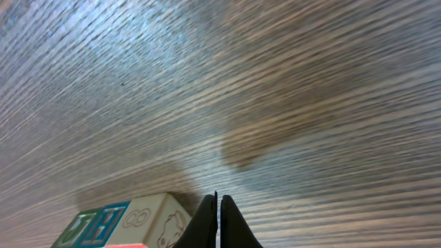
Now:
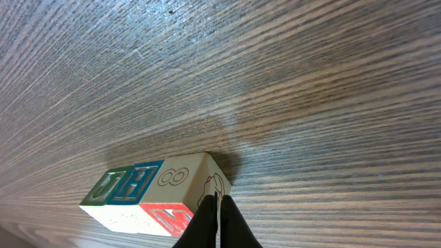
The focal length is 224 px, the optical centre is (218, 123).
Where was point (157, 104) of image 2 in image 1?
[119, 153]
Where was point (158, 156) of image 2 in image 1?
[125, 197]
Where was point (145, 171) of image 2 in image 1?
[113, 212]
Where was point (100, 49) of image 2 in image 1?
[66, 110]
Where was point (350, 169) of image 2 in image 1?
[288, 201]
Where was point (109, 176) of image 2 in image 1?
[80, 219]
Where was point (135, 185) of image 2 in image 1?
[103, 227]
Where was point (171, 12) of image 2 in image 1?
[123, 84]
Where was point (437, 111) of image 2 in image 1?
[336, 154]
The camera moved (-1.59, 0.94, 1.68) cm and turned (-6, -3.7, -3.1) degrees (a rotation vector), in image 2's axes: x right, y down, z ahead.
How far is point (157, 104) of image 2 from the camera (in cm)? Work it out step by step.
Same point in image 1: (119, 153)
Lens distortion: small
Without the rotation = (119, 153) rotated by (6, 3.7, 3.1) degrees = (136, 124)
Disparity in x = 136 - 157 = -21 px
Pixels from centre = 136 - 218 = -82 px
Depth = (focal length * move right - pixels from centre * move ahead) / disparity = (224 * (-1.59) - (-82) * 1.68) / (-21) = (-356.16 - (-137.76)) / (-21) = -218.4 / (-21) = 10.4 cm
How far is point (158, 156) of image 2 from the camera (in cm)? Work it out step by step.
Same point in image 1: (125, 197)
Lens distortion: small
Without the rotation = (125, 197) rotated by (6, 3.7, 3.1) degrees = (141, 166)
Disparity in x = 141 - 158 = -17 px
Pixels from centre = 141 - 218 = -77 px
Depth = (focal length * move right - pixels from centre * move ahead) / disparity = (224 * (-1.59) - (-77) * 1.68) / (-17) = (-356.16 - (-129.36)) / (-17) = -226.8 / (-17) = 13.3 cm
